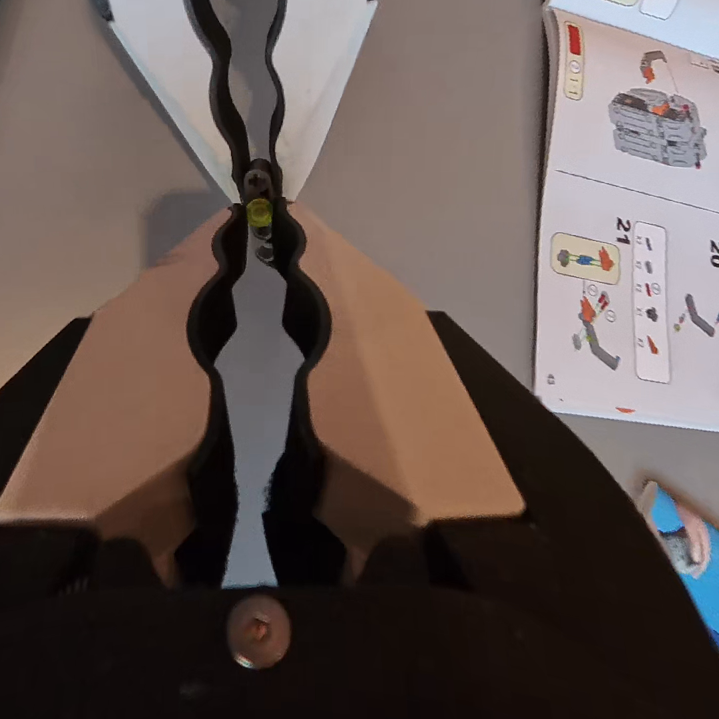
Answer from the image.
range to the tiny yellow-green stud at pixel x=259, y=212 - 134mm.
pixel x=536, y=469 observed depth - 78mm.
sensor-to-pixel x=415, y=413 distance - 82mm.
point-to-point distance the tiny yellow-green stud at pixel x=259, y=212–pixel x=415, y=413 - 77mm.
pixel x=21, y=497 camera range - 64mm.
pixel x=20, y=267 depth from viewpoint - 161mm.
